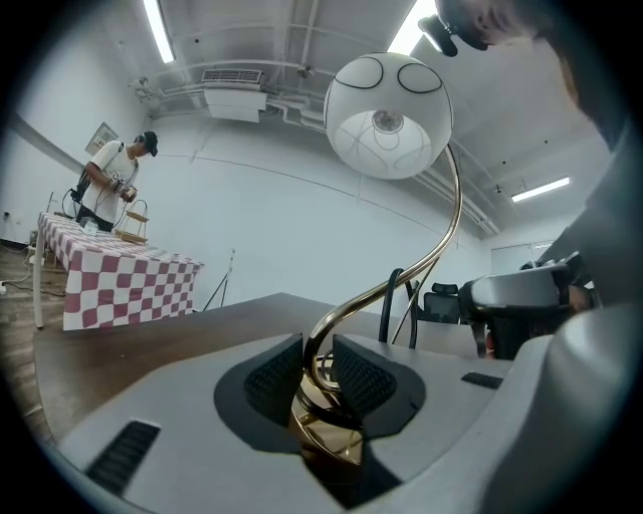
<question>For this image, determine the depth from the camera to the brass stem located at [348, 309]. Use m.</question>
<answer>0.11 m</answer>
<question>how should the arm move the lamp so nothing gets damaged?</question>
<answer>Hold the metal stem, move slowly, don't bump the shade.</answer>
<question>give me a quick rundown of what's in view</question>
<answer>A gripper is closed around the shiny metal stem of a lamp with a round white shade, over a brown tabletop. On the left, a person in a cap stands behind a table with a red and white checkered cloth. The room has white walls, exposed ceiling pipes and bright strip lights.</answer>
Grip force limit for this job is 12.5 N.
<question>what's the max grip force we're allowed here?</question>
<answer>12.5 N</answer>
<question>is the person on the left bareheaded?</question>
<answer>No, they're wearing a dark cap.</answer>
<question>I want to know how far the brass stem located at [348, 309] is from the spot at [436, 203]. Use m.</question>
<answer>3.49 m</answer>
